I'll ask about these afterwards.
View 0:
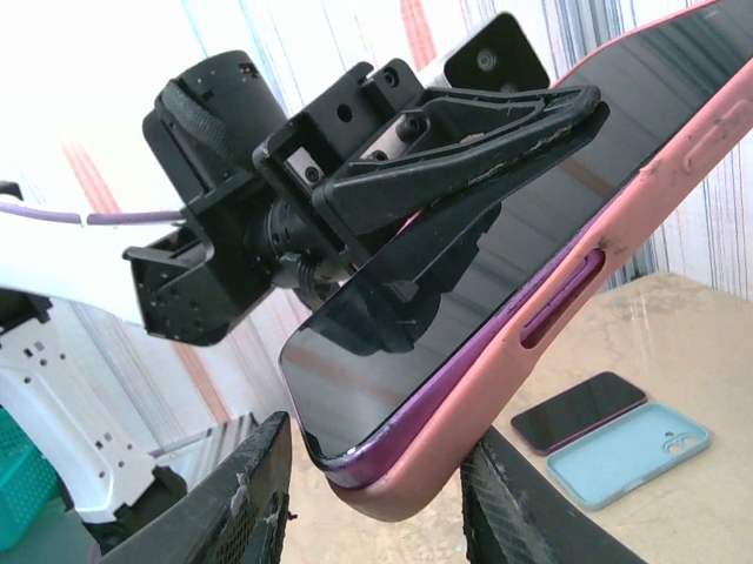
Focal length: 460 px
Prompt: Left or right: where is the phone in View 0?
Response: right

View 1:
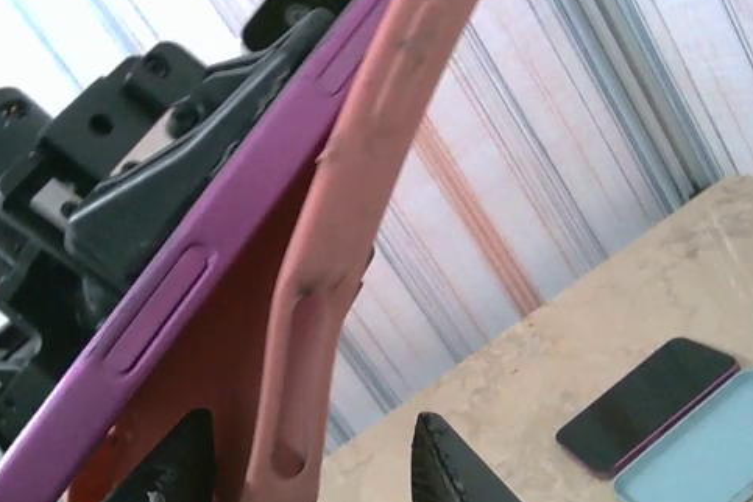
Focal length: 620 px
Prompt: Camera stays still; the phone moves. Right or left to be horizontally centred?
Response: left

